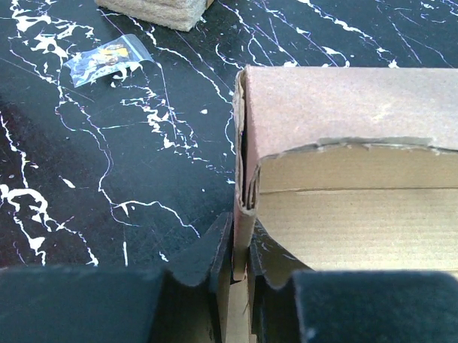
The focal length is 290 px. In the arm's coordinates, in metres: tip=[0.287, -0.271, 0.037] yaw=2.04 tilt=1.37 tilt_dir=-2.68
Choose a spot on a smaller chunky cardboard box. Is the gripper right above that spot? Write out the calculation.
Smaller chunky cardboard box: at (358, 167)
Where the gripper would land: (238, 221)
Gap right in the picture ≈ 0.065 m
Gap up in the picture ≈ 0.030 m
Picture right, in the arm's axes = (cos(yaw), sin(yaw)) = (cos(2.04), sin(2.04)) = (-0.452, 0.892)
Picture up, in the arm's axes = (-sin(yaw), cos(yaw)) = (-0.892, -0.452)
Move = gap right × picture right + gap up × picture up = 0.065 × (-0.452, 0.892) + 0.030 × (-0.892, -0.452) = (-0.056, 0.044) m
Target = tip + move = (0.287, -0.271) + (-0.056, 0.044) = (0.231, -0.227) m
Distance to move = √((-0.056)² + 0.044²) = 0.071 m
Lined up (within 0.02 m)? 0.071 ≥ 0.02, so no
